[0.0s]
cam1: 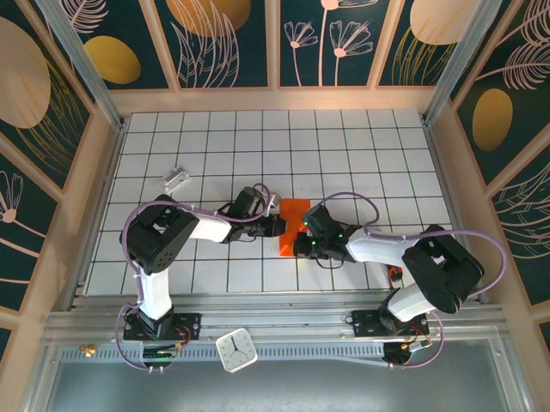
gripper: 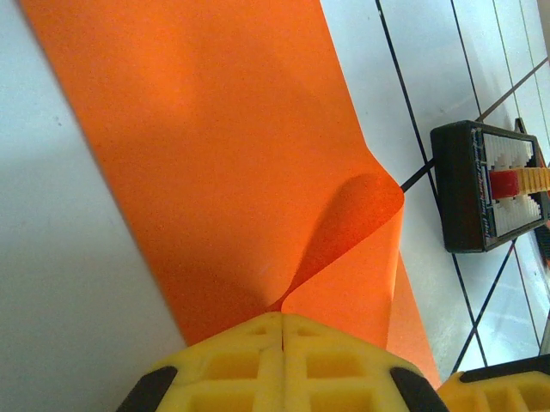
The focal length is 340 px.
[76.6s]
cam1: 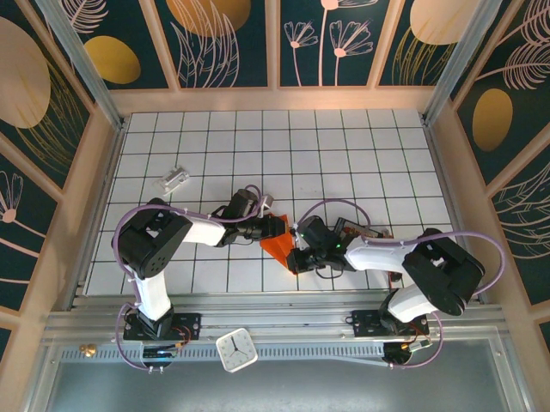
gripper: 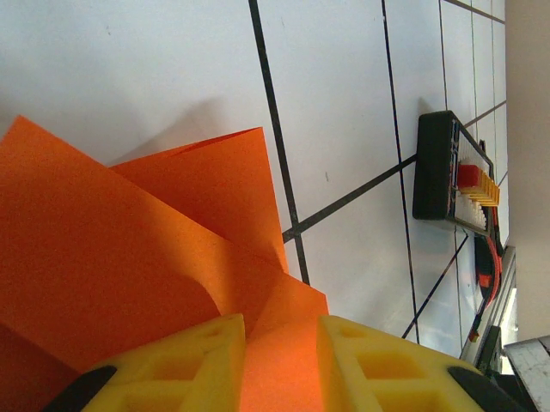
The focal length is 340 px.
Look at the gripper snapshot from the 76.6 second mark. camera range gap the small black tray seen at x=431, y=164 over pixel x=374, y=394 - 5.9 inches
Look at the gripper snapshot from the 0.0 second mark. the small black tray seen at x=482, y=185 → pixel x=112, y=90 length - 6.8 inches
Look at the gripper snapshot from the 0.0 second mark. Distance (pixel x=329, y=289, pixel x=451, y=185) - 4.1 inches
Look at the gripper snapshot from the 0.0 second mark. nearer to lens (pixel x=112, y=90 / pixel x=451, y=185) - pixel x=112, y=90
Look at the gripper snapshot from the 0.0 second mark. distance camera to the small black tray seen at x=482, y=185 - 6.8 inches
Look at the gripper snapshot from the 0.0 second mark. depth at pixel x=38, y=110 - 2.6 inches
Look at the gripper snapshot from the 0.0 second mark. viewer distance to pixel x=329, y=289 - 4.5 inches
